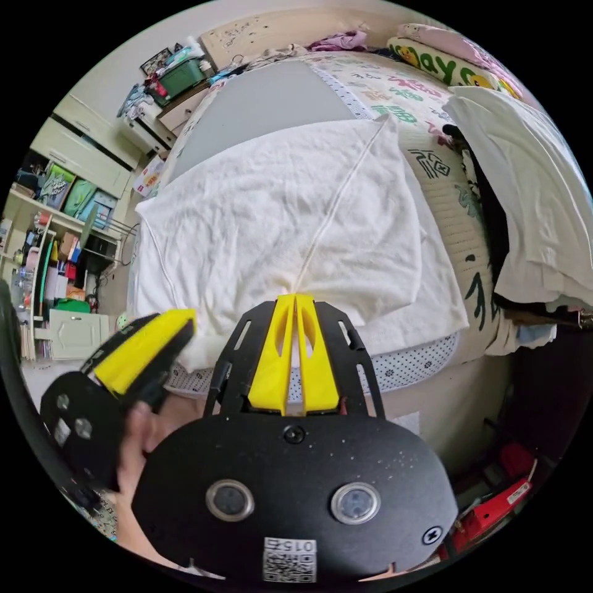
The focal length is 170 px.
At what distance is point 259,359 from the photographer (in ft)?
0.24

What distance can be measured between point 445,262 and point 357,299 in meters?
0.15

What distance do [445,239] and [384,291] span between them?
17.3 centimetres

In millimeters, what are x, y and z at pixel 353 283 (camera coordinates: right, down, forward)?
(60, -18, 181)

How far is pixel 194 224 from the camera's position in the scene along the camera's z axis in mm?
249

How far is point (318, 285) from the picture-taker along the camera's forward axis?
0.19 meters

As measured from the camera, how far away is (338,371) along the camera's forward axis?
0.07 metres

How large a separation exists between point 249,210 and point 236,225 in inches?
1.14

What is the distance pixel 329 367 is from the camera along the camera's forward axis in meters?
0.07

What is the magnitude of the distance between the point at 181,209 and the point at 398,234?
14.46 inches

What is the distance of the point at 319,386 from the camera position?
6.4 centimetres

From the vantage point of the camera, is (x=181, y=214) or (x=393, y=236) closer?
(x=393, y=236)

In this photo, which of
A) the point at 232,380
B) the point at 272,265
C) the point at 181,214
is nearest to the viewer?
the point at 232,380

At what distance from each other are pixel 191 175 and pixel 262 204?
21.3 cm

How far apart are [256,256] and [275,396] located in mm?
187

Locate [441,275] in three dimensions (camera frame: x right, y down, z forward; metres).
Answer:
(0.190, -0.032, 0.181)

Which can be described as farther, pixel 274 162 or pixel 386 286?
pixel 274 162

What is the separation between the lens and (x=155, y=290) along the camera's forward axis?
266 mm

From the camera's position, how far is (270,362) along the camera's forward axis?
0.07 meters

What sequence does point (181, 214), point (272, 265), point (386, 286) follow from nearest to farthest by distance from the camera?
point (386, 286) → point (272, 265) → point (181, 214)

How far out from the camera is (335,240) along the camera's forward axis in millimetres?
193

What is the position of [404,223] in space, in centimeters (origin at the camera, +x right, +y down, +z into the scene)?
(12.6, -9.0, 17.1)
